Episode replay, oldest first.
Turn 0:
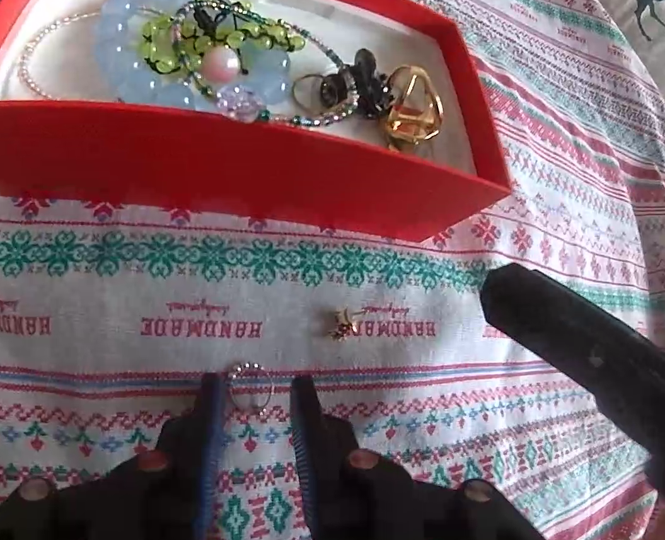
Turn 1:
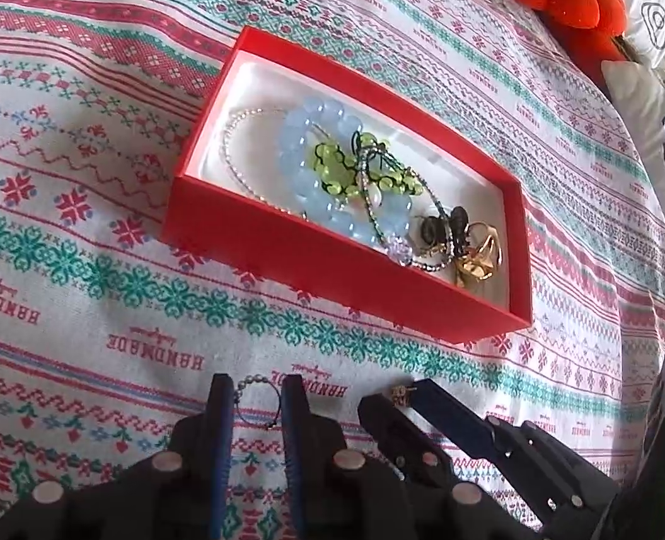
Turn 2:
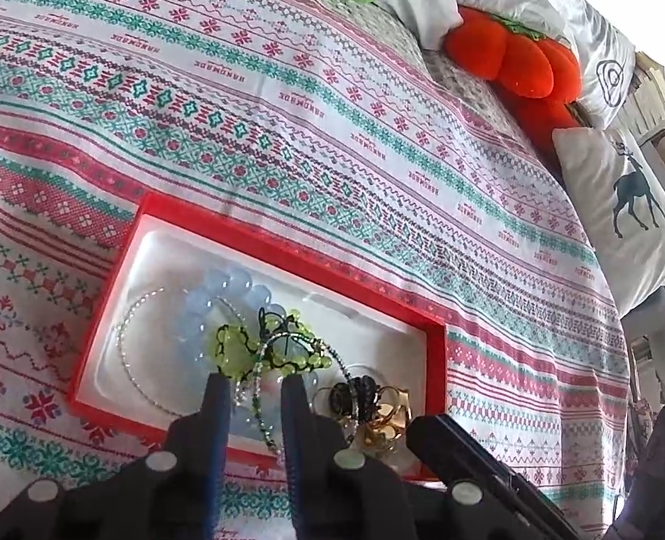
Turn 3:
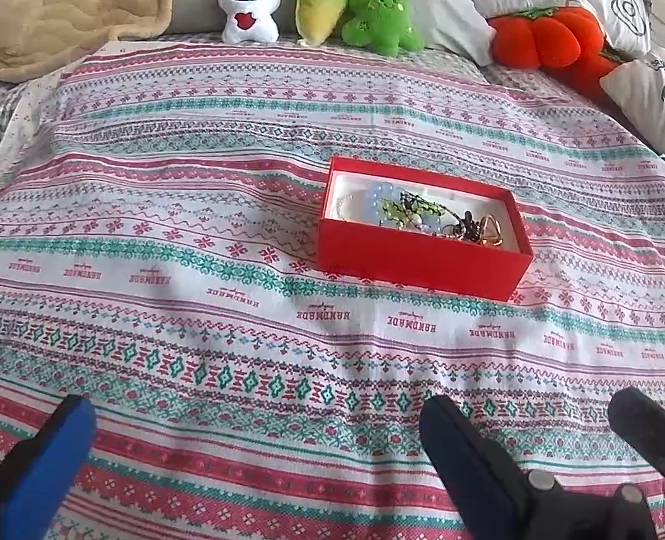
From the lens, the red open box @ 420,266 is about 31 centimetres away.
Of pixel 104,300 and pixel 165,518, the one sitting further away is pixel 104,300.
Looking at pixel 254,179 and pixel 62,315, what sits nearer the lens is pixel 62,315.
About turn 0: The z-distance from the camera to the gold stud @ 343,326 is 14 centimetres.
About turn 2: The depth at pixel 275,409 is 16 centimetres.
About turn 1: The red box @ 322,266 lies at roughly 16 centimetres from the camera.
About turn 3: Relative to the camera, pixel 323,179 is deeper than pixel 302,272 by 8 centimetres.
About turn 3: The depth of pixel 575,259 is 37 centimetres.
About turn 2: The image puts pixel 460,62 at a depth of 68 centimetres.
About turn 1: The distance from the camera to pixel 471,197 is 21 centimetres.
